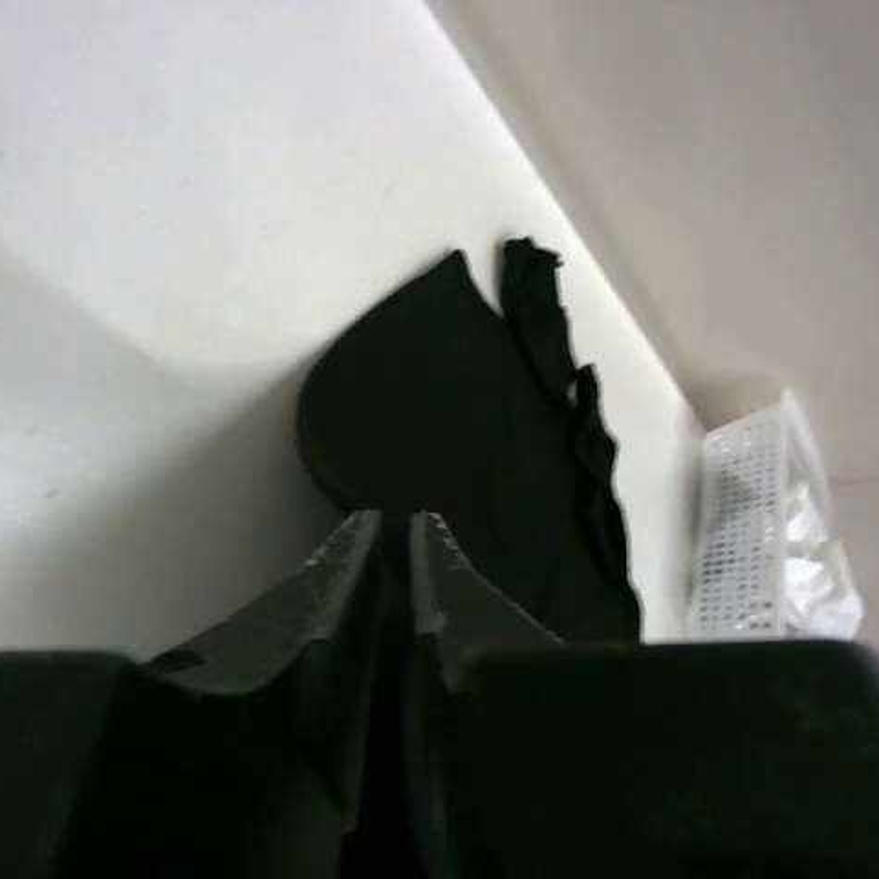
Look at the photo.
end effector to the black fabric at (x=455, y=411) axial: 245 mm
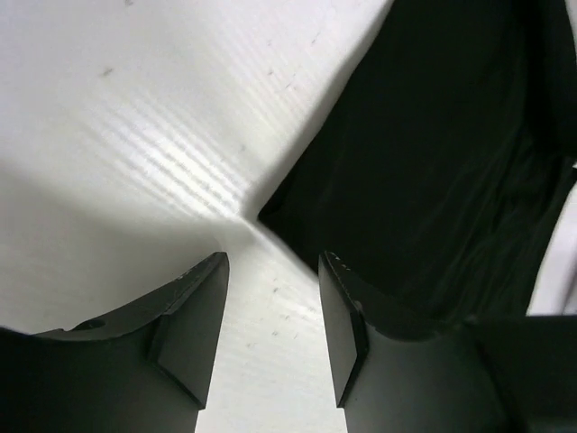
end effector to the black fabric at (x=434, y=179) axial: 99 mm
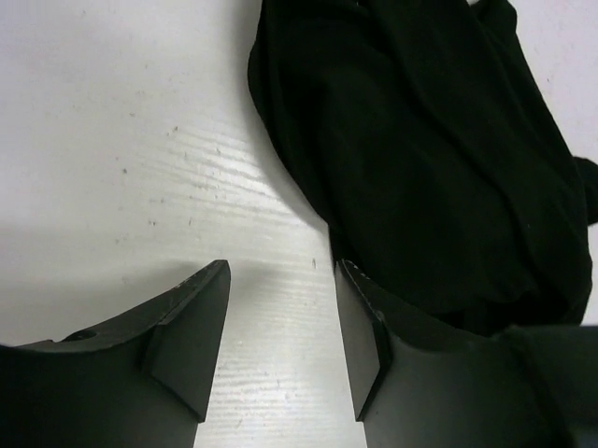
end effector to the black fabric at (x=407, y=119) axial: 95 mm
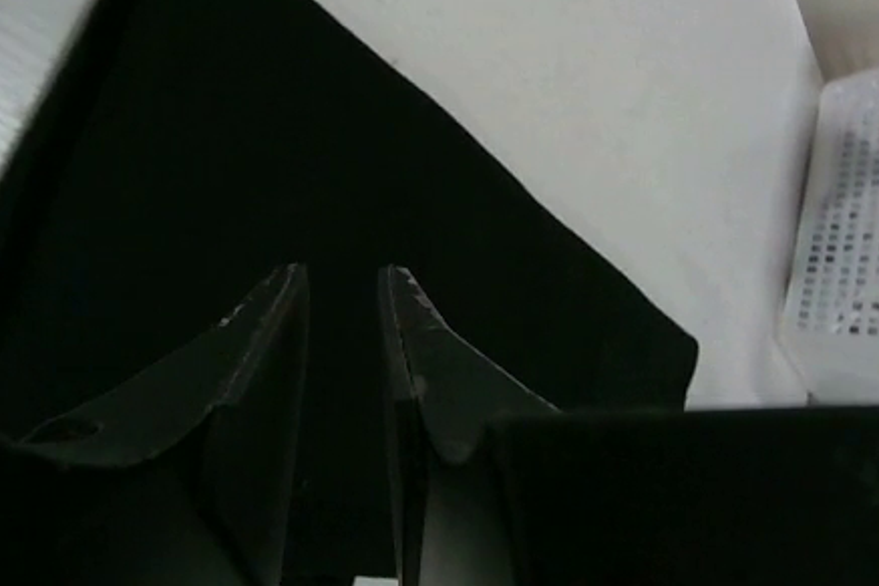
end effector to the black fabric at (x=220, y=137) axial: 77 mm
